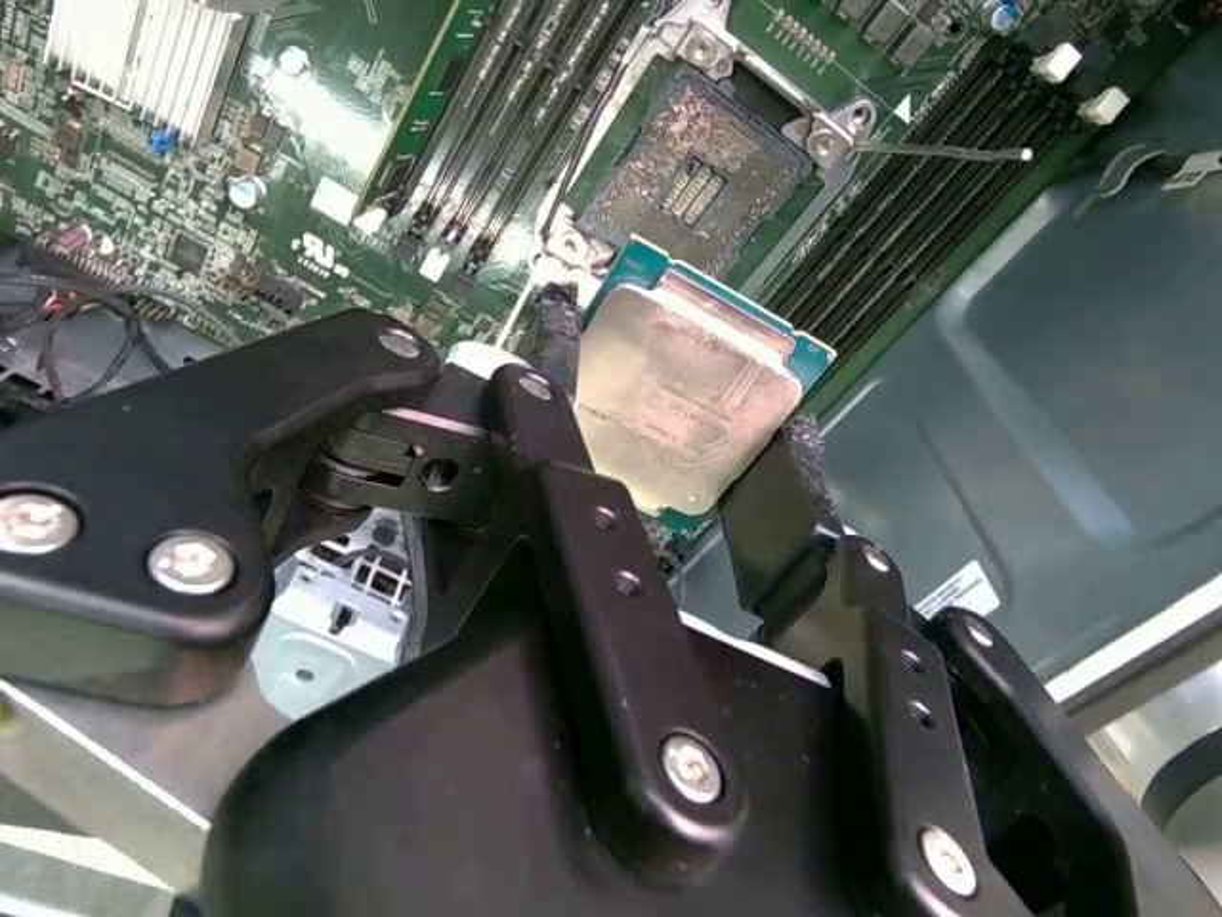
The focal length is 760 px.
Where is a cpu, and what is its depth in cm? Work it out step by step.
Position in the image: (697, 383)
Endpoints: (581, 336), (765, 445)
Apparent size = sqrt((765 - 581)^2 + (445 - 336)^2) = 214 px
Actual size ≈ 4.2 cm
Depth = focal length * actual size / apparent size = 760 * 4.2 / 214 = 14.9 cm
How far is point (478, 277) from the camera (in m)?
0.260
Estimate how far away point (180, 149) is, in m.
0.239
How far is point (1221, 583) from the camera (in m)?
0.131
